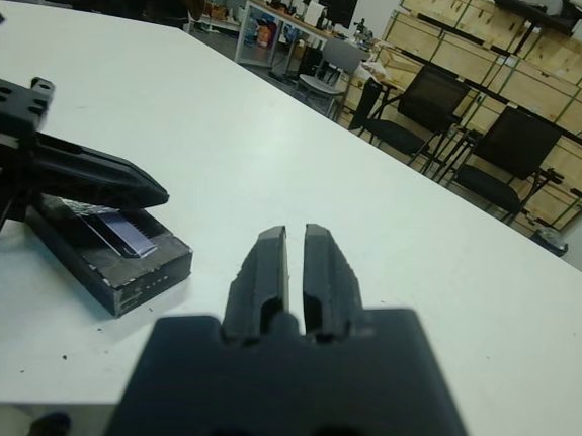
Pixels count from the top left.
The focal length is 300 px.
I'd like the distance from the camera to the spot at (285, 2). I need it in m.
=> 3.646
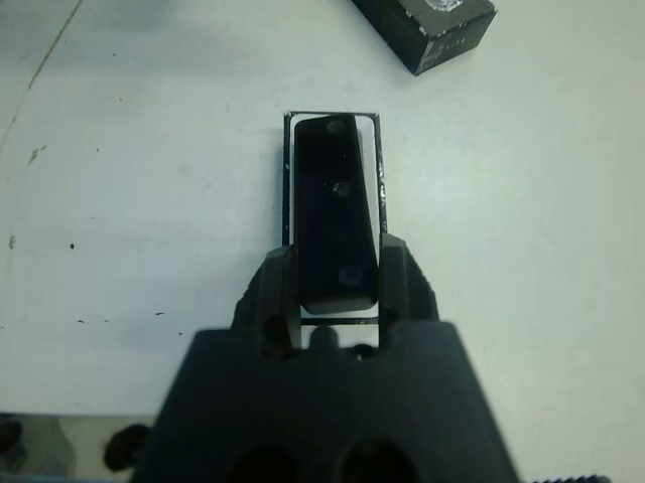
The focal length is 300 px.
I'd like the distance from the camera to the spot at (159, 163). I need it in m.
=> 0.164
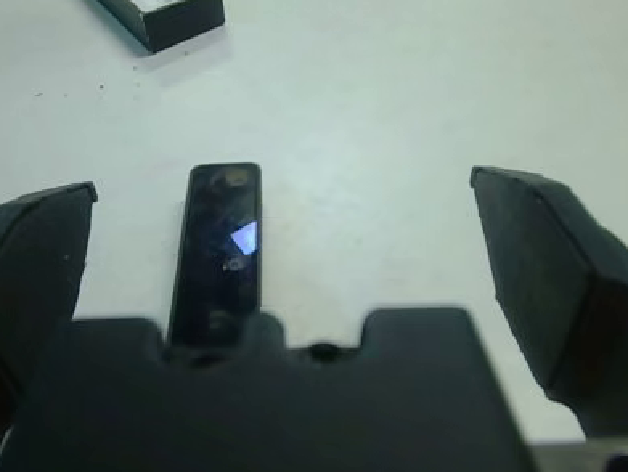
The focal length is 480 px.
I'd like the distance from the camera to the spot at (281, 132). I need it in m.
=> 0.214
